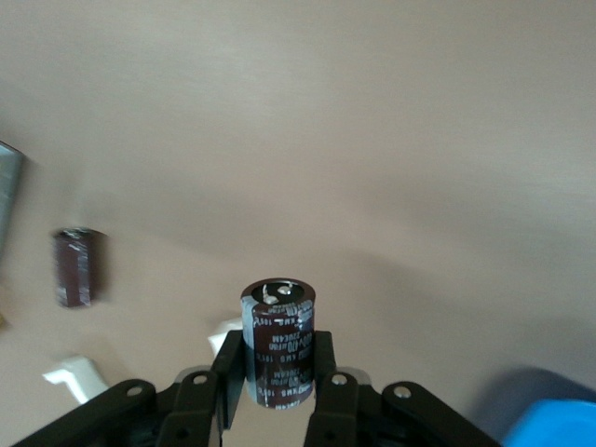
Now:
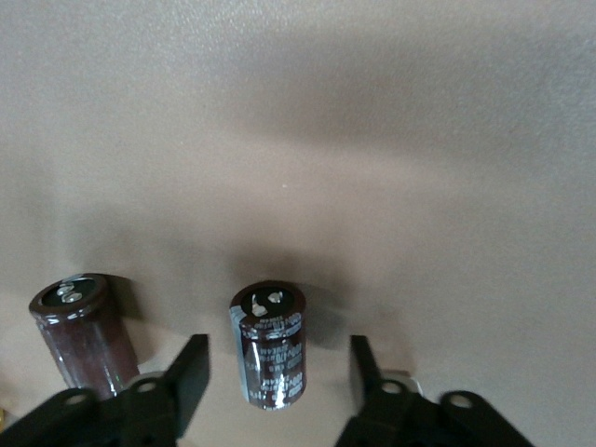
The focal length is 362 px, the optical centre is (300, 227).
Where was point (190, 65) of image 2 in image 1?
[163, 135]
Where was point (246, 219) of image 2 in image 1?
[175, 211]
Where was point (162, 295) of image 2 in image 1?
[124, 247]
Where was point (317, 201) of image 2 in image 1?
[210, 208]
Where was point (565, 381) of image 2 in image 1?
[331, 335]
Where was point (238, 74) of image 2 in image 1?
[183, 143]
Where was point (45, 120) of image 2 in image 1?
[90, 145]
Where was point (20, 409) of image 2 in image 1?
[15, 316]
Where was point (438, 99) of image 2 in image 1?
[265, 170]
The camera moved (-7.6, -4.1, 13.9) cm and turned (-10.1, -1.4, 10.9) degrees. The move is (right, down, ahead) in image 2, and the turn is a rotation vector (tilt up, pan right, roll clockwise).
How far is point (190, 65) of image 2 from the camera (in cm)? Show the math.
Same point in image 1: (163, 135)
Lens distortion: small
Corrected for the turn = (163, 135) rotated by (10.1, 1.4, -10.9) degrees = (144, 94)
Disparity in x = 144 - 190 = -46 px
Pixels from centre = 144 - 300 = -156 px
Depth = (focal length · move right - pixels from centre · move ahead) / disparity = (362 · (-7.6) - (-156) · 13.9) / (-46) = (-2751.2 - (-2168.4)) / (-46) = -582.8 / (-46) = 12.7 cm
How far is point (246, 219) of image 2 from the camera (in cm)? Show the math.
Same point in image 1: (175, 211)
Lens distortion: small
Corrected for the turn = (175, 211) rotated by (10.1, 1.4, -10.9) degrees = (176, 170)
Disparity in x = 176 - 246 = -70 px
Pixels from centre = 176 - 300 = -124 px
Depth = (focal length · move right - pixels from centre · move ahead) / disparity = (362 · (-7.6) - (-124) · 13.9) / (-70) = (-2751.2 - (-1723.6)) / (-70) = -1027.6 / (-70) = 14.7 cm
